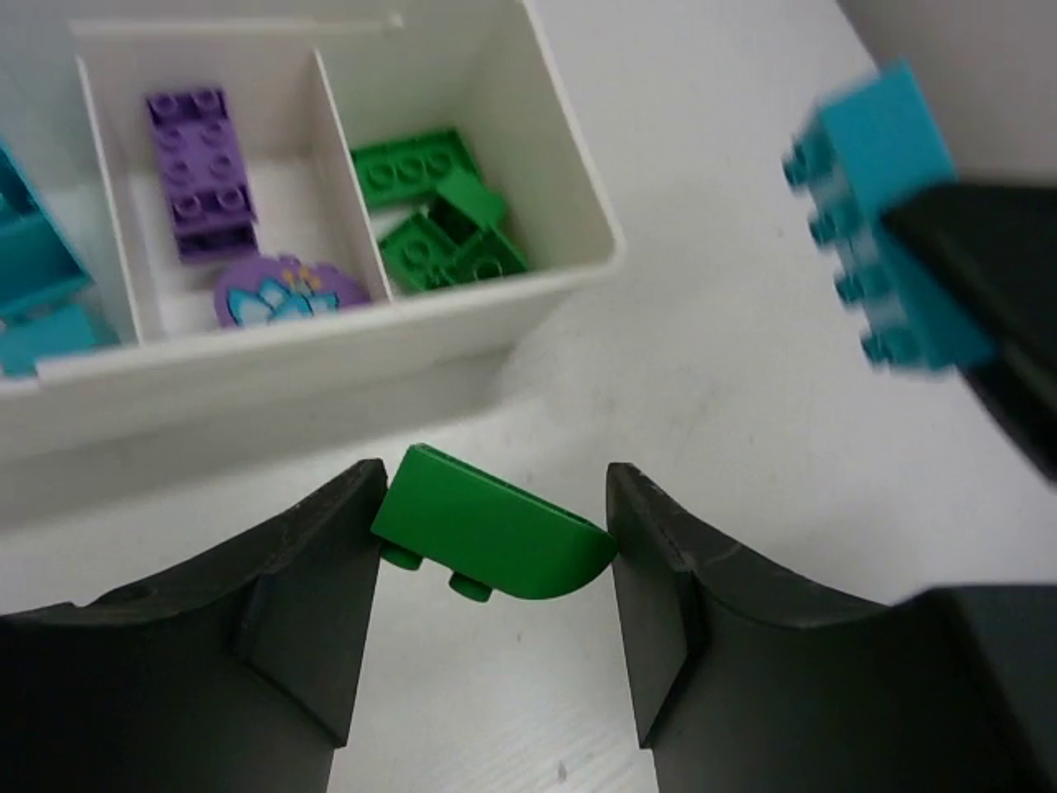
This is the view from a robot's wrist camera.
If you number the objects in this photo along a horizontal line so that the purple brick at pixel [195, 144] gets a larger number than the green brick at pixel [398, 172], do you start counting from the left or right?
Right.
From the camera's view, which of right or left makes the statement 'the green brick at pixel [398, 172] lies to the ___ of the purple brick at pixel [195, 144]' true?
Right.
